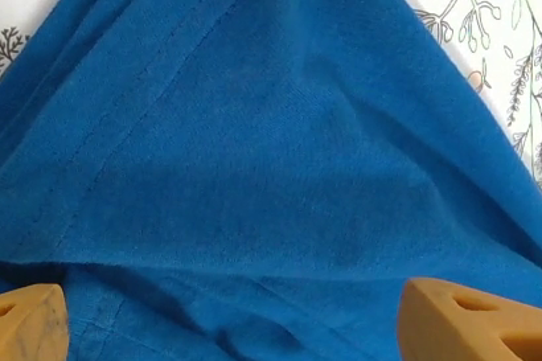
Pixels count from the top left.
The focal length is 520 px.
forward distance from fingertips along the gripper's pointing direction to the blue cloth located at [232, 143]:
4.6 cm.
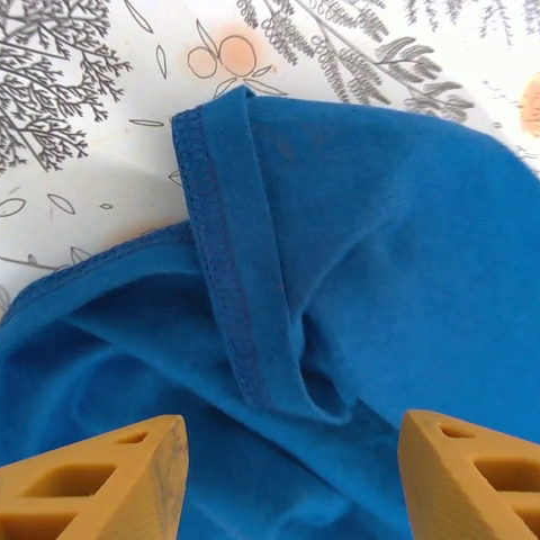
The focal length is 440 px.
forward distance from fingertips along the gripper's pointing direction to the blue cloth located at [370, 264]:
3.9 cm.
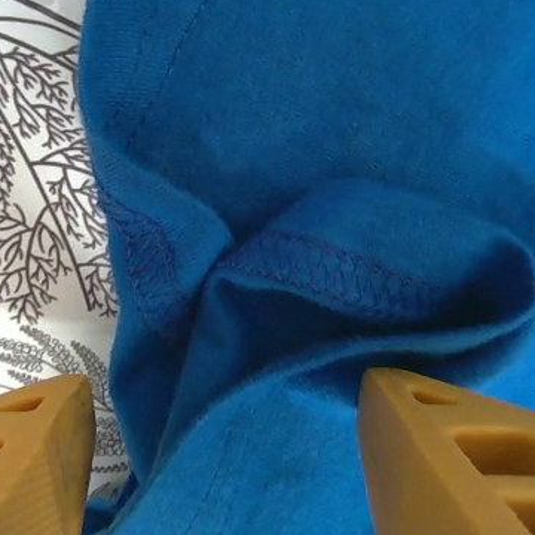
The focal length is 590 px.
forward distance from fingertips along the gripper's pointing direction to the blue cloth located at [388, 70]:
1.6 cm.
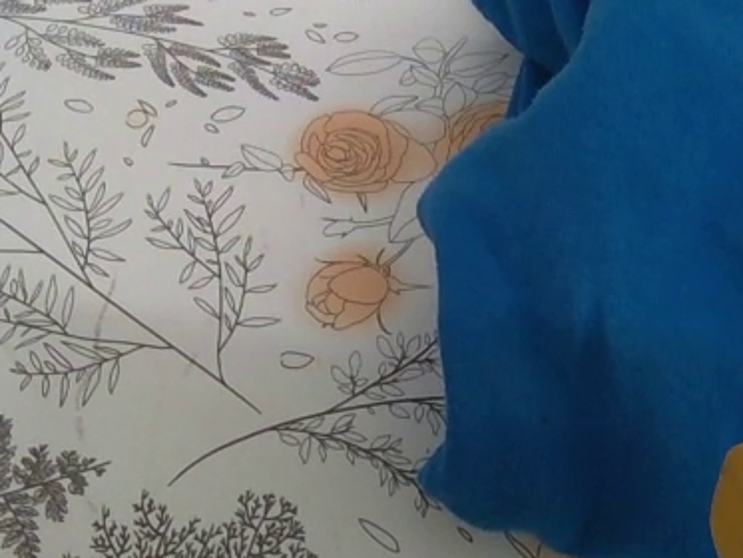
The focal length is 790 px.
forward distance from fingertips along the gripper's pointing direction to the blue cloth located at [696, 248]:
4.3 cm.
